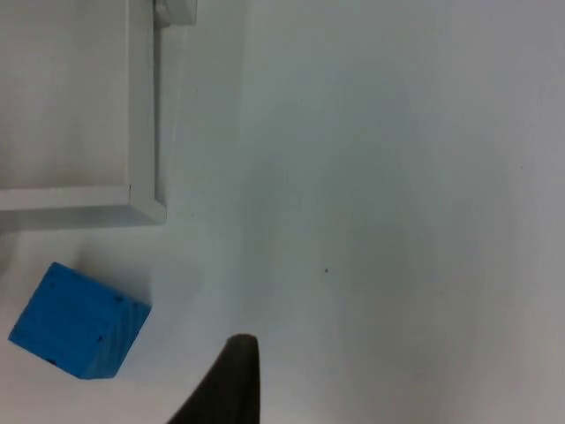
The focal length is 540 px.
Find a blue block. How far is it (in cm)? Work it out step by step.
Location: (78, 322)
Edge pixels: (31, 297), (128, 350)
Size in the image = √((128 - 31)² + (350 - 297)²) = 111 px
Real size ≈ 6.5 cm
Depth = focal length × real size / size in the image = 540 × 6.5 / 111 = 31.6 cm
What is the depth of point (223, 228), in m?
0.362
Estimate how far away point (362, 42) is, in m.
0.391
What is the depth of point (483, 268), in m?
0.344
